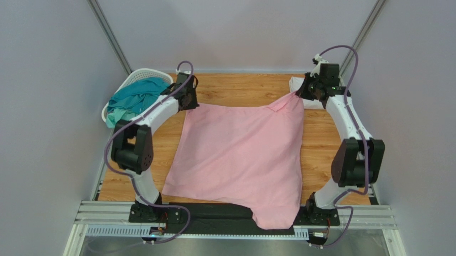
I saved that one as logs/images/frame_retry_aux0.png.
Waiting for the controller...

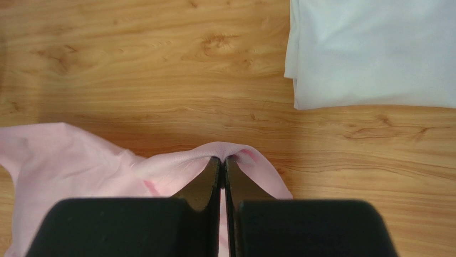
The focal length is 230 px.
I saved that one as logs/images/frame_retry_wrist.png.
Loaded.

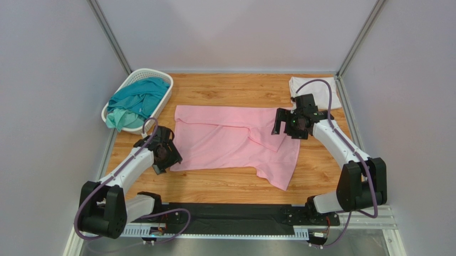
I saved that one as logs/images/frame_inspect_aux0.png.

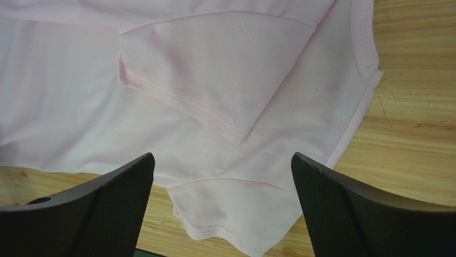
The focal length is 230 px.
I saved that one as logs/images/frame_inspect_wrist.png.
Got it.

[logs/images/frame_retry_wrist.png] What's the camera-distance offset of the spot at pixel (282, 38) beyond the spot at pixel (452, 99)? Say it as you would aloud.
seven centimetres
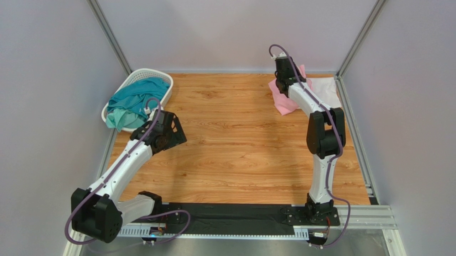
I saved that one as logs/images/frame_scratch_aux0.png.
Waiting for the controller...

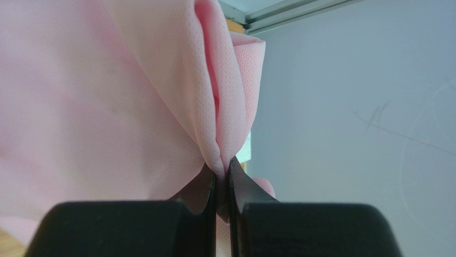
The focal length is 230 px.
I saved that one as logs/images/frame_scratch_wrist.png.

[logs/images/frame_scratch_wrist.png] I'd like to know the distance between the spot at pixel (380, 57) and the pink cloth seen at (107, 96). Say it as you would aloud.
thirty-seven centimetres
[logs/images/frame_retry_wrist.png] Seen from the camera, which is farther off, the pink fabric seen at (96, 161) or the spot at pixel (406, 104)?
the pink fabric seen at (96, 161)
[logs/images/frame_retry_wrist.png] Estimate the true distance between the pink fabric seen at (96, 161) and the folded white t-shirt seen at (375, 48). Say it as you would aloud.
thirty-seven centimetres
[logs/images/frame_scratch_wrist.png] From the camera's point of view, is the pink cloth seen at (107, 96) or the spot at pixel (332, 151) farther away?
the spot at pixel (332, 151)
